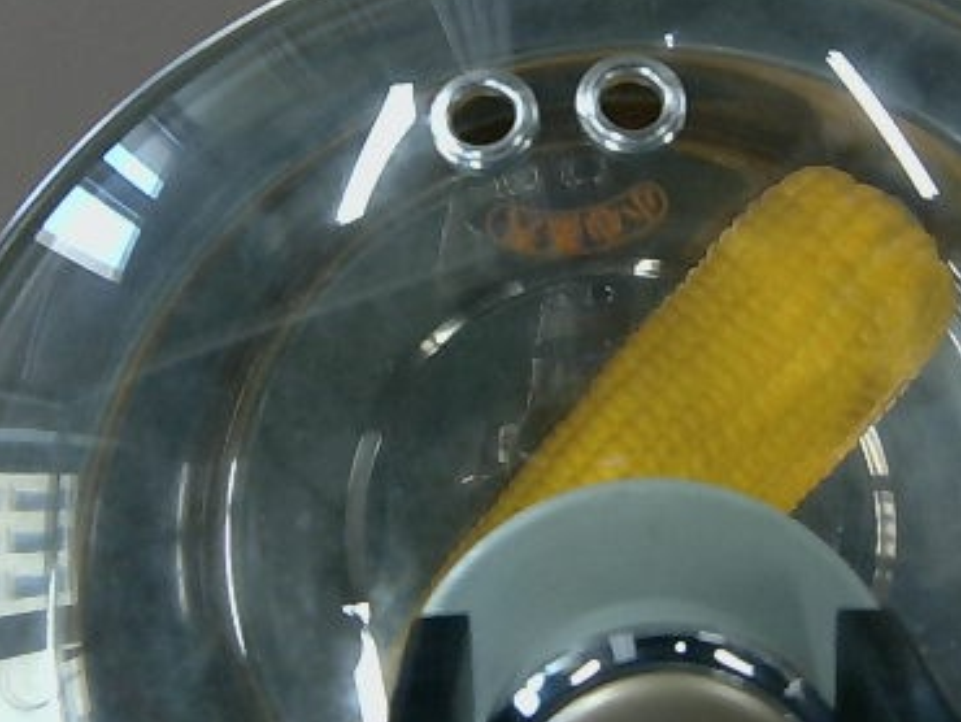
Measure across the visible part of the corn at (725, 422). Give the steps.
Real size ≈ 4.9 cm
Endpoints: (630, 338), (806, 495)
Size in the image = √((806 − 630)² + (495 − 338)²) = 236 px
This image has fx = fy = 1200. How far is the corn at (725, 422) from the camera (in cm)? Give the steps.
Distance = focal length × real size / size in the image = 1200 × 4.9 / 236 = 24.9 cm
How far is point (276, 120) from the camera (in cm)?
22.4
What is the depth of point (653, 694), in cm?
13.8
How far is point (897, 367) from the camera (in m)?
0.25
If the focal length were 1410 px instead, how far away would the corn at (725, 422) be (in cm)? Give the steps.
Distance = focal length × real size / size in the image = 1410 × 4.9 / 236 = 29.3 cm
